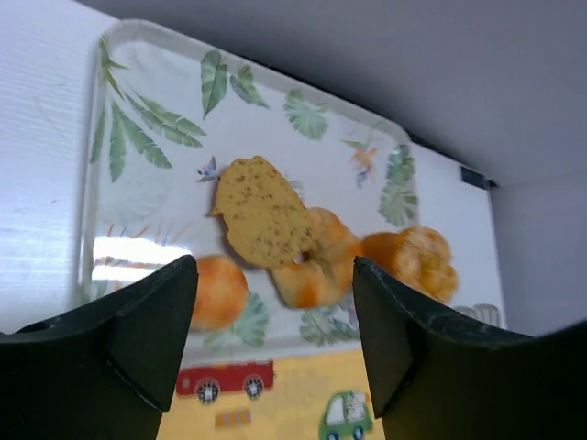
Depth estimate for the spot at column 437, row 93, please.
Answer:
485 mm
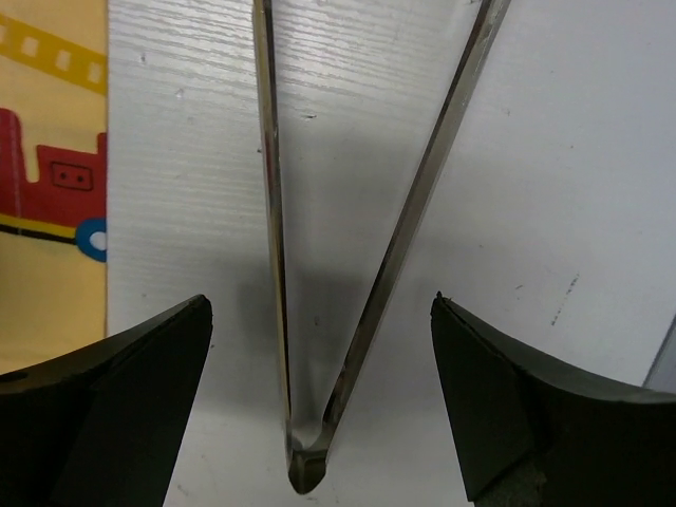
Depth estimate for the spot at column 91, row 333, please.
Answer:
176 mm
